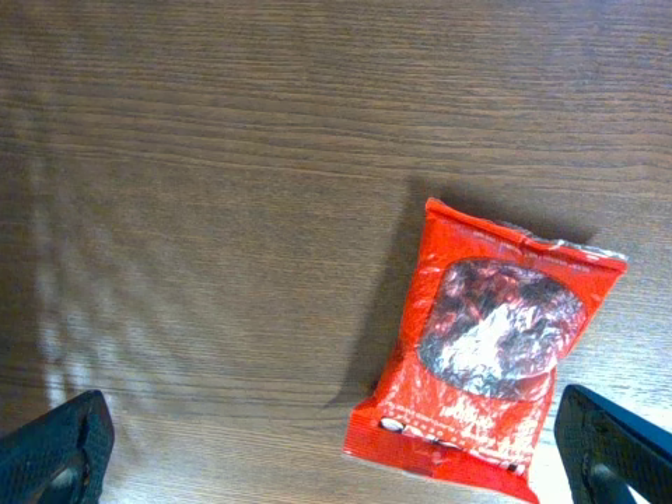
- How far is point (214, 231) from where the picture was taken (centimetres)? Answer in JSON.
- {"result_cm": 28.9}
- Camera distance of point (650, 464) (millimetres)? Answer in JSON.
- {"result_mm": 69}
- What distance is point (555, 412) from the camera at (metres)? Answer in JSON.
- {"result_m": 0.287}
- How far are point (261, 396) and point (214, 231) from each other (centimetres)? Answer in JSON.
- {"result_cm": 11.5}
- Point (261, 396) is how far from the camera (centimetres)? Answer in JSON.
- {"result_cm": 30.7}
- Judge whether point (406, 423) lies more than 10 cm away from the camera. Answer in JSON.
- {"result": true}
